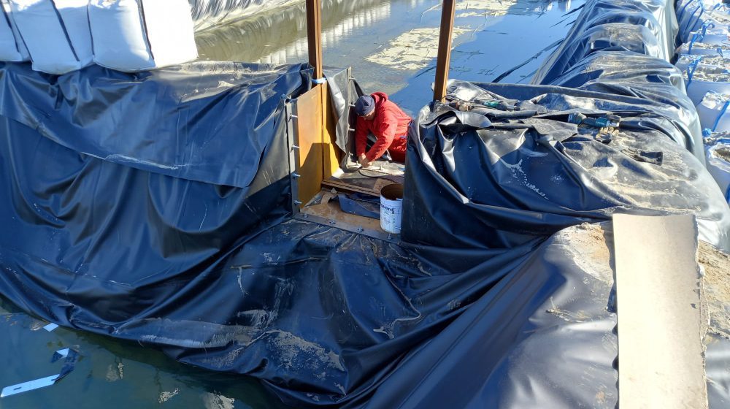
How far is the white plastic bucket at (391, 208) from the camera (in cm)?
264.8
